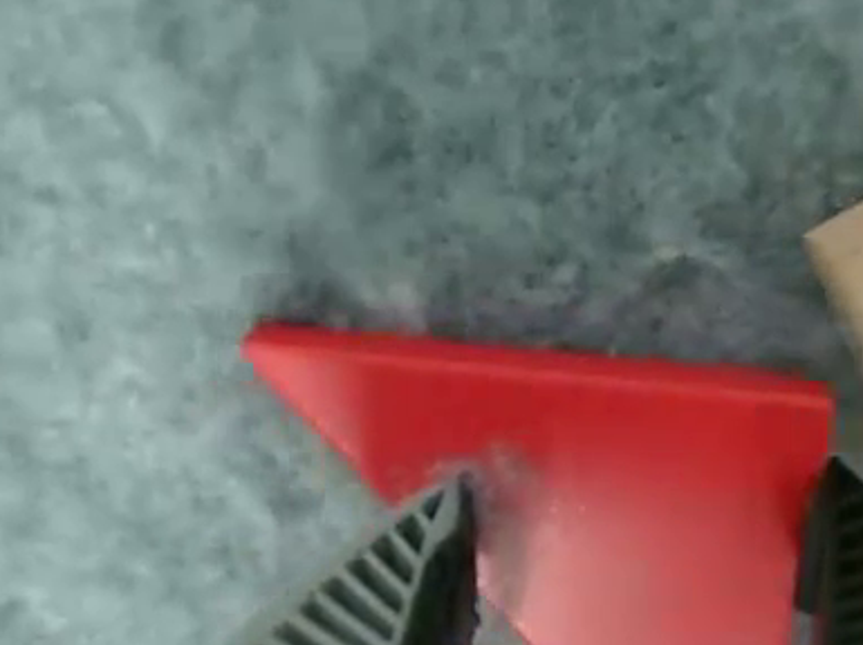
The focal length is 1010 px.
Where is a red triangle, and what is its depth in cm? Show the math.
Pixel: (653, 480)
Endpoints: (489, 596), (717, 367)
Size in the image = √((717 - 489)² + (596 - 367)²) = 323 px
Physical size ≈ 4.0 cm
Depth = focal length × physical size / size in the image = 1010 × 4.0 / 323 = 12.5 cm
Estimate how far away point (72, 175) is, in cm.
10.8
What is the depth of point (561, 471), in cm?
12.1
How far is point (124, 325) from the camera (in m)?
0.114
